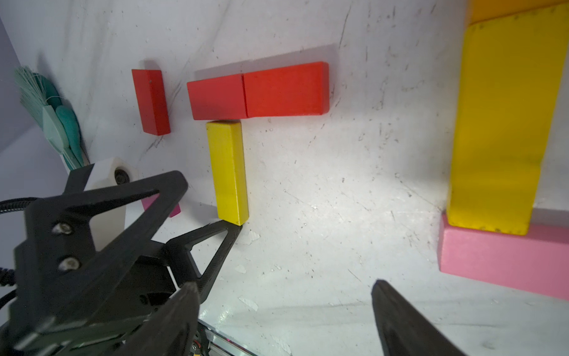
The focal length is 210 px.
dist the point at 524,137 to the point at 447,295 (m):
0.10
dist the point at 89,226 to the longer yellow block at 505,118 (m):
0.22
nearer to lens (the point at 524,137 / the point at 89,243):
point at 524,137
